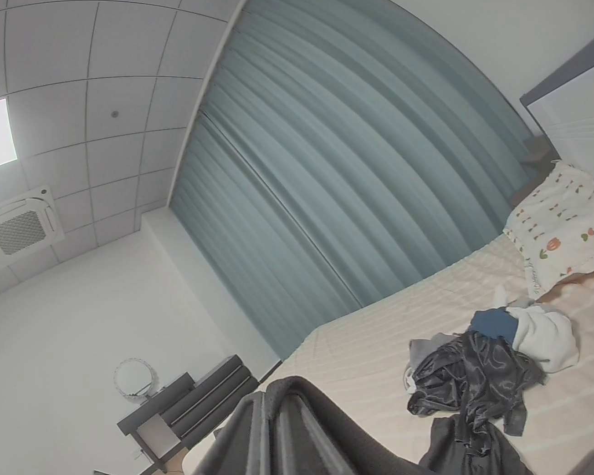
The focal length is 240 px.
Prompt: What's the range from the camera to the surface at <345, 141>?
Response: Approximately 1657 mm.

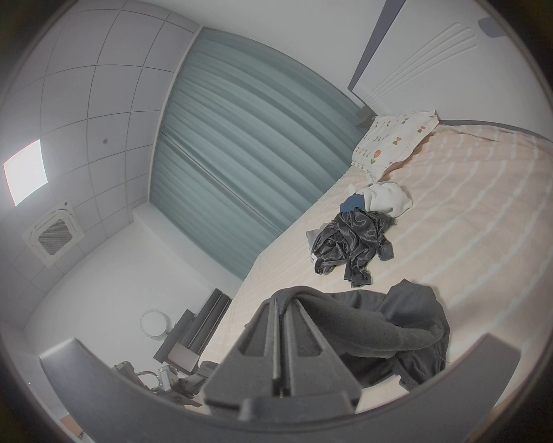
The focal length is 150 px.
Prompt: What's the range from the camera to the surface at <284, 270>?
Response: Approximately 915 mm.

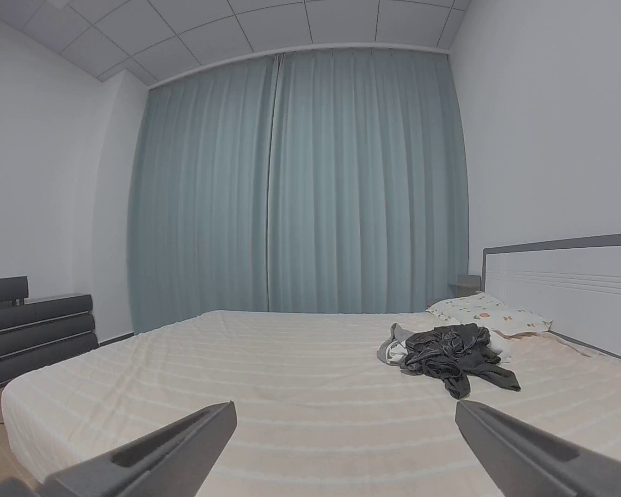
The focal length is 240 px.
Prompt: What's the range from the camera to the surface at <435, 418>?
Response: Approximately 379 mm.

